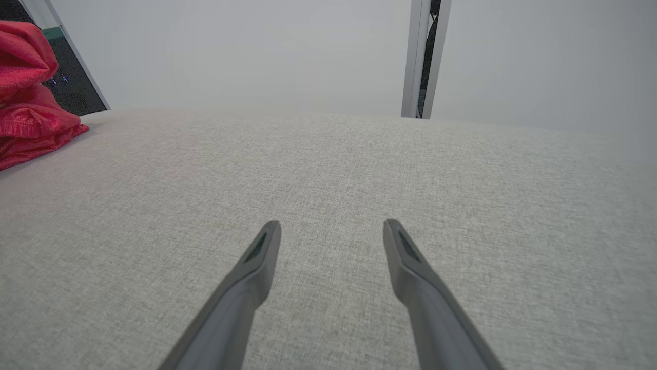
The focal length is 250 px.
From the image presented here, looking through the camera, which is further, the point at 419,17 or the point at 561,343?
the point at 419,17

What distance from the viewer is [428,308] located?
0.227 feet

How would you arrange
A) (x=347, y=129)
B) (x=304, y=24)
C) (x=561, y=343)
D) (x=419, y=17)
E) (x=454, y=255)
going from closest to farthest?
(x=561, y=343) → (x=454, y=255) → (x=347, y=129) → (x=419, y=17) → (x=304, y=24)

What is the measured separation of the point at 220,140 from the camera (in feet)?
0.89

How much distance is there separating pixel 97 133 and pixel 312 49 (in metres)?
0.41

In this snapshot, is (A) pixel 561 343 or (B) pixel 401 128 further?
(B) pixel 401 128

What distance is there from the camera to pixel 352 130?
0.900ft

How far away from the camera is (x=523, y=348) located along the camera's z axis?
100mm

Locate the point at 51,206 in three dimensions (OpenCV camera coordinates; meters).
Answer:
(-0.233, 0.020, 0.204)

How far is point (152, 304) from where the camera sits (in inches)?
4.89

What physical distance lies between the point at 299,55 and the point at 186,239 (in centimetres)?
50.7

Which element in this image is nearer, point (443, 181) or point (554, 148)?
point (443, 181)

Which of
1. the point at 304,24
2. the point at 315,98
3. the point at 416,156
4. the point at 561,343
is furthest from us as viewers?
the point at 315,98

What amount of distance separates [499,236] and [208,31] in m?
0.70

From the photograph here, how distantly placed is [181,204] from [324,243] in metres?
0.11

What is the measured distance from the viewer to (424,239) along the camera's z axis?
14.5cm

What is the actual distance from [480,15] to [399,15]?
0.14 meters

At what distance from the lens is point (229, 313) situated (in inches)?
2.59

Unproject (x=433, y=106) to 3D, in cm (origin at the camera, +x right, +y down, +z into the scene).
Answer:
(22.8, -16.5, 53.8)

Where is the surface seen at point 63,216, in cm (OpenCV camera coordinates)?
(-20.6, 2.6, 19.1)

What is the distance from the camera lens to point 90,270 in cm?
14.5

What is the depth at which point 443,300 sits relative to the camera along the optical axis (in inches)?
2.72

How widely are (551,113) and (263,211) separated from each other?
575 mm
